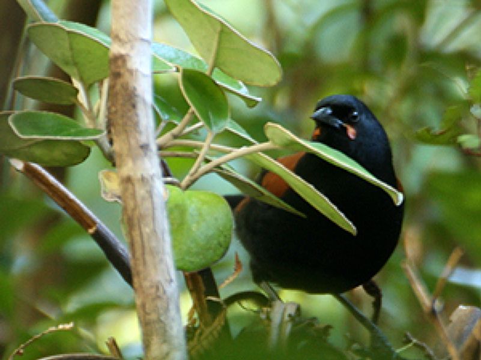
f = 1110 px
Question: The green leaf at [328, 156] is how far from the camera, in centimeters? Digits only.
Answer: 57.0

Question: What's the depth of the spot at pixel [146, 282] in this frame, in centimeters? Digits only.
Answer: 50.5

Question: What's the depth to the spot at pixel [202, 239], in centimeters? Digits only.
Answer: 57.9

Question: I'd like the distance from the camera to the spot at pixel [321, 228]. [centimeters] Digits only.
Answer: 83.8

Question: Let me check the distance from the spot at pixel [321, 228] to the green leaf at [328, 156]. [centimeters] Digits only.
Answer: 27.3

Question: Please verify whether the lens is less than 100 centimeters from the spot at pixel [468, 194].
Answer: yes

